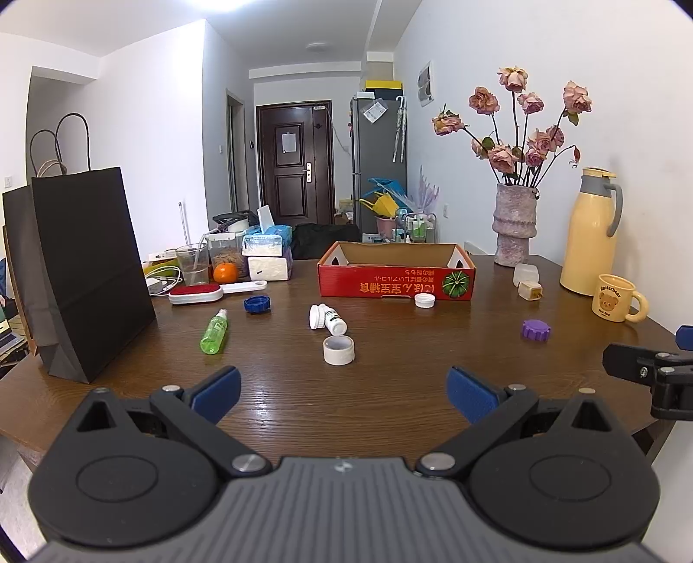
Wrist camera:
Between the small white bottles at (x=328, y=318) and the spot at pixel (x=195, y=278), what's closest to the camera?
The small white bottles at (x=328, y=318).

depth from camera for the red cardboard box at (x=396, y=286)
Approx. 26.3 inches.

Tell me how far into the scene the green spray bottle at (x=213, y=332) sits, measured from the camera.
Approx. 19.7 inches.

From where this photo was taken, how far away is the white tape roll at (x=339, y=350)?
Approx. 17.8 inches.

